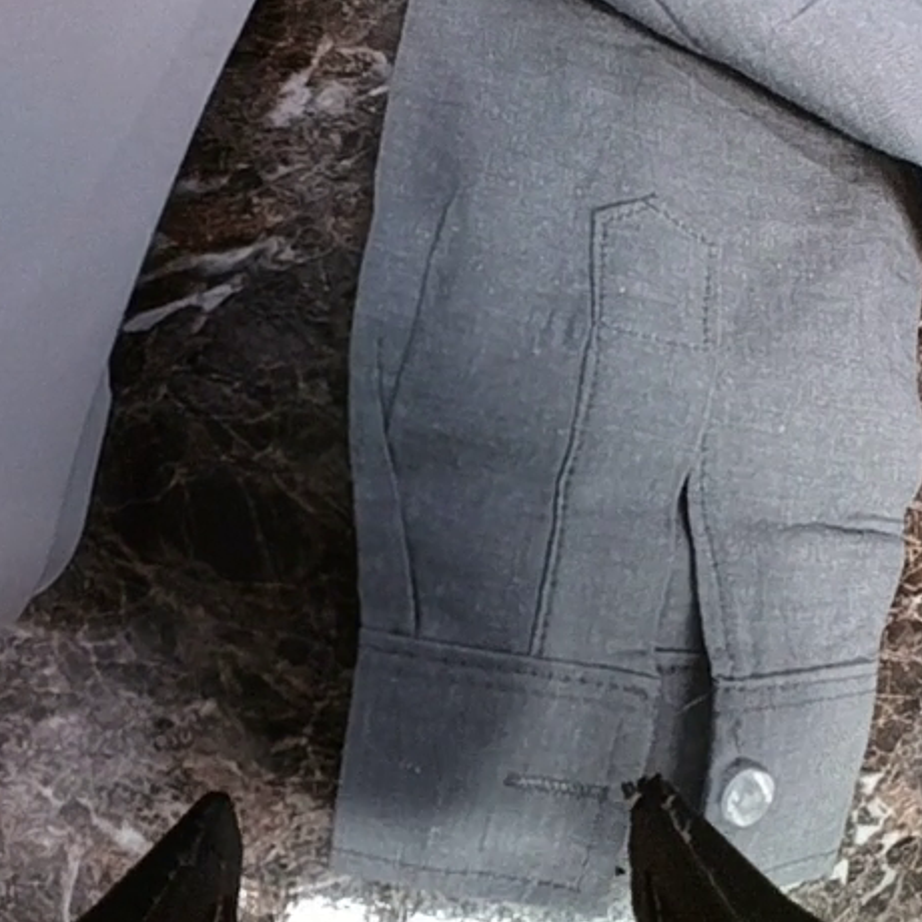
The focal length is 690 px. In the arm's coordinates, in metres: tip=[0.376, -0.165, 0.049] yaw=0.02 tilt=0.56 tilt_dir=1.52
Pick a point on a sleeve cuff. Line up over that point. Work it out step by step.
Sleeve cuff: at (490, 758)
Going straight down, the gripper lands at: (429, 762)
Error right in the image ≈ 0.012 m
Error up in the image ≈ 0.000 m
Image right, in the arm's axes = (cos(yaw), sin(yaw)) = (cos(0.02), sin(0.02)) = (1.000, 0.020)
Image up, in the arm's axes = (-sin(yaw), cos(yaw)) = (-0.020, 1.000)
Move = error right * image right + error up * image up = 0.012 * (1.000, 0.020) + 0.000 * (-0.020, 1.000) = (0.012, 0.000) m
New position = tip + move = (0.376, -0.165) + (0.012, 0.000) = (0.388, -0.165) m
Distance to move = sqrt(0.012^2 + 0.000^2) = 0.012 m
Already lined up (within 0.02 m)? 0.012 < 0.02, so yes
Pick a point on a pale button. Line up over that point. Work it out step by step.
Pale button: at (744, 792)
Going straight down, the gripper lands at: (429, 762)
Error right in the image ≈ 0.066 m
Error up in the image ≈ -0.013 m
Image right, in the arm's axes = (cos(yaw), sin(yaw)) = (cos(0.02), sin(0.02)) = (1.000, 0.020)
Image up, in the arm's axes = (-sin(yaw), cos(yaw)) = (-0.020, 1.000)
Move = error right * image right + error up * image up = 0.066 * (1.000, 0.020) + (-0.013) * (-0.020, 1.000) = (0.066, -0.012) m
New position = tip + move = (0.376, -0.165) + (0.066, -0.012) = (0.442, -0.177) m
Distance to move = sqrt(0.066^2 + (-0.012)^2) = 0.067 m
Already lined up (within 0.02 m)? 0.067 >= 0.02, so no
